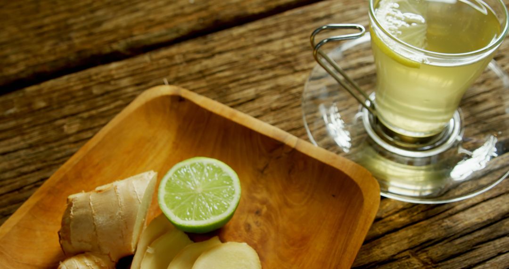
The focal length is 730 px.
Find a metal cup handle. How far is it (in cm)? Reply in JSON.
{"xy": [335, 65], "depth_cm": 44.7}
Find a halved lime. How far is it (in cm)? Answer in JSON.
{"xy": [199, 194], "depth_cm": 42.4}
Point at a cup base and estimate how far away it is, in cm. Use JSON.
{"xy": [411, 141], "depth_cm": 45.4}
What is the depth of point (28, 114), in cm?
49.9
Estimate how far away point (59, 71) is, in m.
0.528
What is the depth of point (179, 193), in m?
0.424
